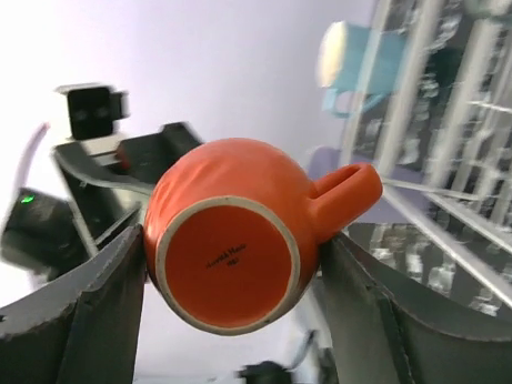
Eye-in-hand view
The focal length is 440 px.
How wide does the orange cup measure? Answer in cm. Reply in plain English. roughly 5 cm
